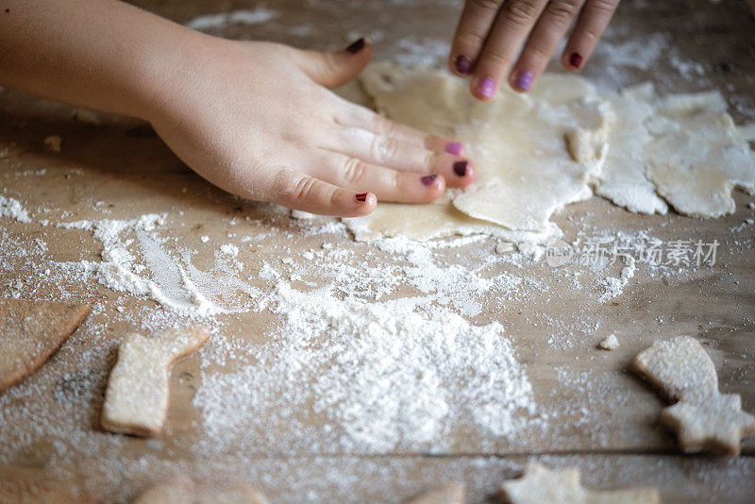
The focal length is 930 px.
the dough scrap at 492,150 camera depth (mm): 455
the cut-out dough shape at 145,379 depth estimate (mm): 350
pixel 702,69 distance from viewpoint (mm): 514
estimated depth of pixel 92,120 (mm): 466
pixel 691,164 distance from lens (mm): 449
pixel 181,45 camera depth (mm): 429
